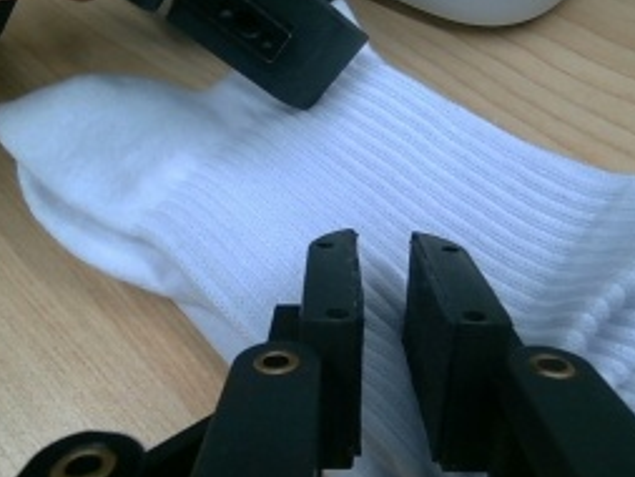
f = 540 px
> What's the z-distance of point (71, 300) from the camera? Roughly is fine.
Roughly 13 centimeters
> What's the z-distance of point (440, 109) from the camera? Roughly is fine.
Roughly 14 centimeters
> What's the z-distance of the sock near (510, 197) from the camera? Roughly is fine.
Roughly 12 centimeters
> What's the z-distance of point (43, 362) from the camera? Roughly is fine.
Roughly 12 centimeters
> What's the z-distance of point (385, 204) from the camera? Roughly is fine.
Roughly 12 centimeters
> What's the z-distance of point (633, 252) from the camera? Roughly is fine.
Roughly 10 centimeters
